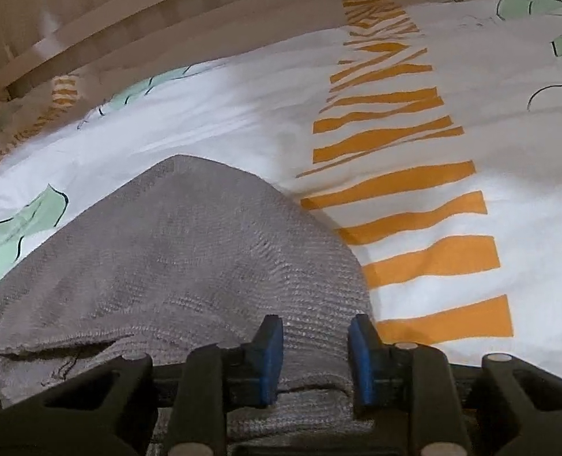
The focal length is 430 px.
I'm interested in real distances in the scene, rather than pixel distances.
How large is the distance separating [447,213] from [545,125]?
96mm

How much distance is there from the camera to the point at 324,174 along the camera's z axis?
254 millimetres

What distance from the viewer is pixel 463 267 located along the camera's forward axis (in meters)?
0.150

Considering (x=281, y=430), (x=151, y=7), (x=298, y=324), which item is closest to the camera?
(x=281, y=430)

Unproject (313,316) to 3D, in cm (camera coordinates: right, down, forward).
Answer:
(1.1, 2.9, 13.9)

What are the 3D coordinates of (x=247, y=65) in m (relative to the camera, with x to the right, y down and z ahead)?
(-0.049, -0.222, 0.559)

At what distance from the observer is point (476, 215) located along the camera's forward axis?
0.170 metres

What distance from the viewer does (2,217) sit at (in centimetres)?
50.4

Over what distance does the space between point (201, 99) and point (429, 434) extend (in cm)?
50.7

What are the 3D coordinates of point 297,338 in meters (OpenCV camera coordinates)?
(0.005, 0.035, 0.134)

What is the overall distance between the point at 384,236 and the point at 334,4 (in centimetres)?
72.5

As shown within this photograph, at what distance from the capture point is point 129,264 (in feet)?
0.682

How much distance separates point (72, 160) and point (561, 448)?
60.0 cm

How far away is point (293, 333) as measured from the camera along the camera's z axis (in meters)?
0.135

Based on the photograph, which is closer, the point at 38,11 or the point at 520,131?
the point at 520,131

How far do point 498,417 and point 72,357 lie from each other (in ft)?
0.522

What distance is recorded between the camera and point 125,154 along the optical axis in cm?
47.8

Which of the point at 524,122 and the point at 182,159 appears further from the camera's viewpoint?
the point at 182,159

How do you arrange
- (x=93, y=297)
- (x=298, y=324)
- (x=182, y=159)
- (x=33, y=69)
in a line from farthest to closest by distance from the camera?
(x=33, y=69) > (x=182, y=159) > (x=93, y=297) > (x=298, y=324)

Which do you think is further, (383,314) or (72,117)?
(72,117)

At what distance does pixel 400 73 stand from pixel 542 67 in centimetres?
12.3

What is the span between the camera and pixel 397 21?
55.3cm

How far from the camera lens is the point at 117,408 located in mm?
69
